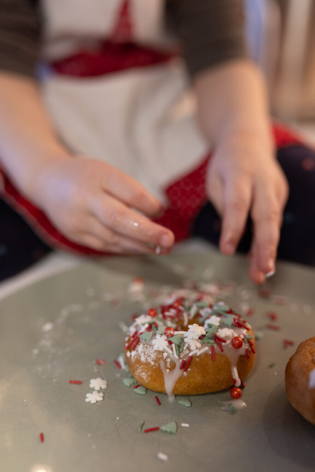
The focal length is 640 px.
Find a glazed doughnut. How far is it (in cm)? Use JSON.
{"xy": [190, 348], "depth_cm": 36.0}
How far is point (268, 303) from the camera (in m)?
0.437
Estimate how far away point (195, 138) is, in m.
0.531
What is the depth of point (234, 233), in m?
0.408
